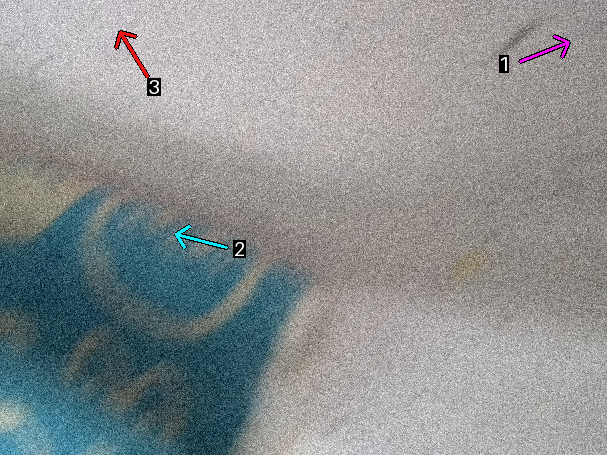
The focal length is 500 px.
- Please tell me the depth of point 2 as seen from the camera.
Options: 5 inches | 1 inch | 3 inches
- 5 inches
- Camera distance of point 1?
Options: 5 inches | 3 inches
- 5 inches
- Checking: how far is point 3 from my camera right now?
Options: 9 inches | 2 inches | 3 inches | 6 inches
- 6 inches
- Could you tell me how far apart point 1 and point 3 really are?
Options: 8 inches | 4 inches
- 4 inches
